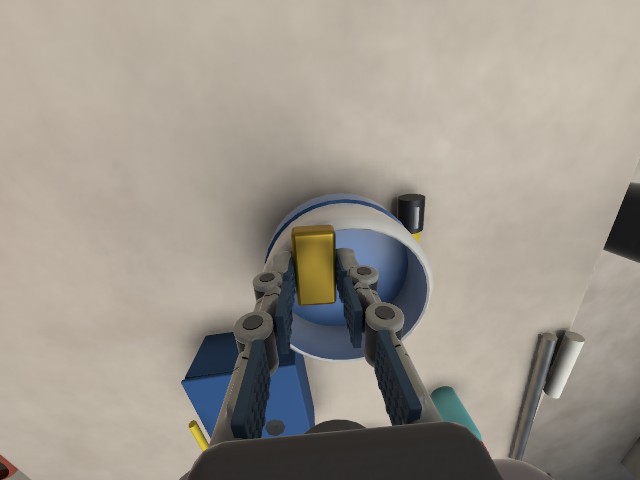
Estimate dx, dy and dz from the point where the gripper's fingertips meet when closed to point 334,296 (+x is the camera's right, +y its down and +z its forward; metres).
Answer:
(0.012, 0.012, 0.012)

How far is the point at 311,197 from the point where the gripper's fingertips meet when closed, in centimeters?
12.4

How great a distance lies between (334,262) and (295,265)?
0.077ft

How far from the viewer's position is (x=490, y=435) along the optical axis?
0.44 metres

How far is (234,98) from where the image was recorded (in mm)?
204

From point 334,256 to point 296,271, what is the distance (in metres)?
0.03

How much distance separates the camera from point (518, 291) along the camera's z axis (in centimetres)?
30.8

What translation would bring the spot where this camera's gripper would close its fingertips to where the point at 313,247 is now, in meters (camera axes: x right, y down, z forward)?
(-0.001, -0.019, -0.003)

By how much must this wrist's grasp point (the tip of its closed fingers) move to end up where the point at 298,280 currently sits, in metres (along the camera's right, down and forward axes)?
(-0.011, 0.001, 0.005)

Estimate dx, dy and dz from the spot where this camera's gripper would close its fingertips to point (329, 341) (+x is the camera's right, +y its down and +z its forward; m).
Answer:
(0.011, 0.072, 0.084)

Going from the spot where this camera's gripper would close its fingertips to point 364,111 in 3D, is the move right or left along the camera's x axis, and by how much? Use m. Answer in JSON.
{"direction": "right", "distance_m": 0.043}

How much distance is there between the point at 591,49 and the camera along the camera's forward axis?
20.6cm

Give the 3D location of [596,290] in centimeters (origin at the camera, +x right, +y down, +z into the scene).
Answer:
(155.1, 28.3, 131.4)

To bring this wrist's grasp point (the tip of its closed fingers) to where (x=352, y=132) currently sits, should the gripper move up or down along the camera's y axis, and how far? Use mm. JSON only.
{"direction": "up", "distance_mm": 125}

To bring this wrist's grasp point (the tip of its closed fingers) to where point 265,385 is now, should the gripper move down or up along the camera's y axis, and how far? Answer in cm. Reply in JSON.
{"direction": "down", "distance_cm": 2.8}

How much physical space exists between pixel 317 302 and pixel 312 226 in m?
0.05

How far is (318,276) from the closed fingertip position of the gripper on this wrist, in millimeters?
5

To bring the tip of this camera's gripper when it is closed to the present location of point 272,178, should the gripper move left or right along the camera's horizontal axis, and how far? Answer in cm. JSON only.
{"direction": "left", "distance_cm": 4.5}

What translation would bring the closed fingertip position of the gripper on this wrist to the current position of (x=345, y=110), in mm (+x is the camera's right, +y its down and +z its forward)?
(26, -141, 75)

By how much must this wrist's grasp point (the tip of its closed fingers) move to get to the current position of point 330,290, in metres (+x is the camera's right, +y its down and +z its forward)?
(0.009, 0.008, 0.009)
